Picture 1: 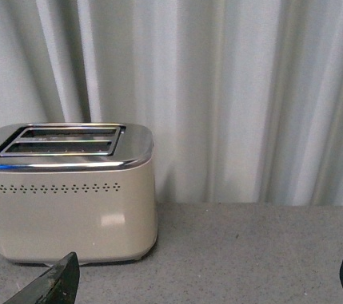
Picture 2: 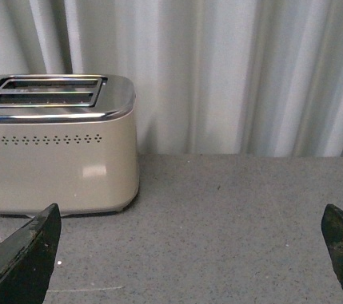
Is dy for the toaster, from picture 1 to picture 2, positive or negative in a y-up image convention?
Positive.
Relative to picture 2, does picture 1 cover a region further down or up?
Up.
